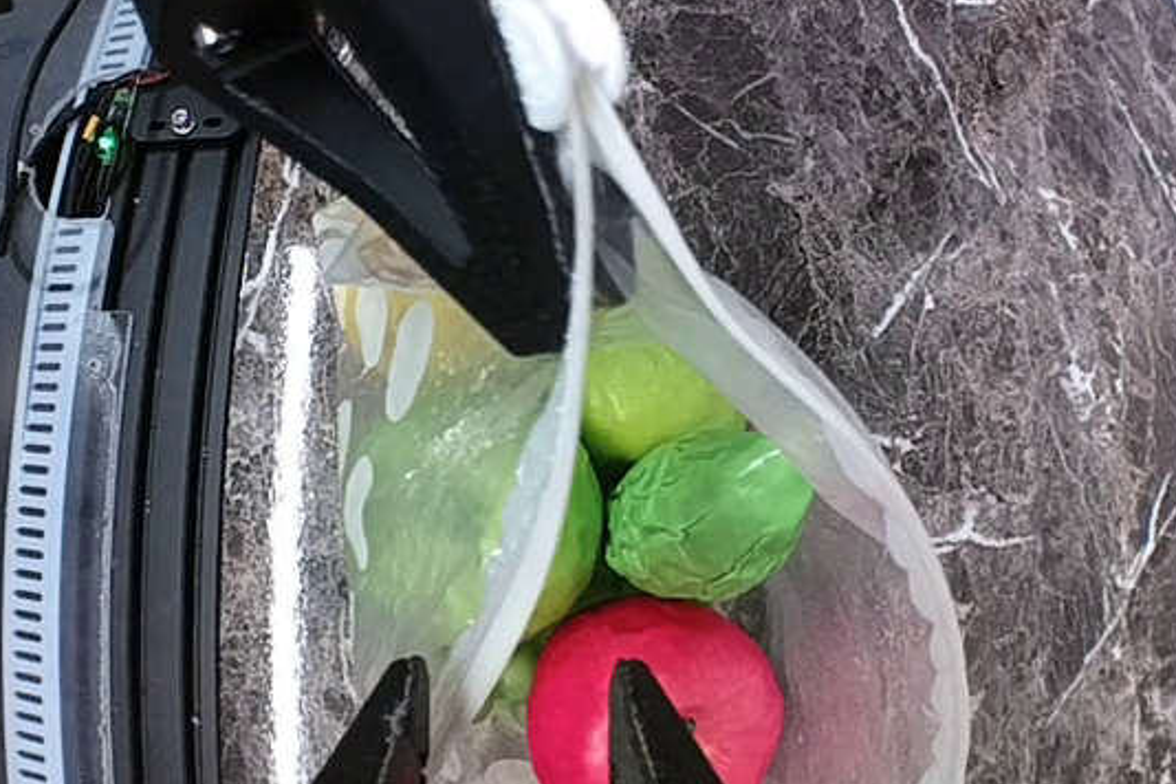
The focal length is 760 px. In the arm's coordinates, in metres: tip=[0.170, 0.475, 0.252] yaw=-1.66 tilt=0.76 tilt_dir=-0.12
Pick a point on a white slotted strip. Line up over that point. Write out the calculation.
White slotted strip: pixel (64, 291)
Going straight down, the gripper lands at: (508, 592)
Error right in the picture: about -0.239 m
Error up in the picture: about 0.141 m
Picture right, in the arm's axes = (cos(yaw), sin(yaw)) = (cos(-1.66), sin(-1.66)) = (-0.089, -0.996)
Picture up, in the arm's axes = (-sin(yaw), cos(yaw)) = (0.996, -0.089)
Move = error right * picture right + error up * picture up = -0.239 * (-0.089, -0.996) + 0.141 * (0.996, -0.089) = (0.162, 0.225) m
Goal = tip + move = (0.170, 0.475) + (0.162, 0.225) = (0.332, 0.700) m
Length of the move = sqrt(0.162^2 + 0.225^2) = 0.277 m
Already lined up (within 0.02 m)? 0.277 >= 0.02, so no
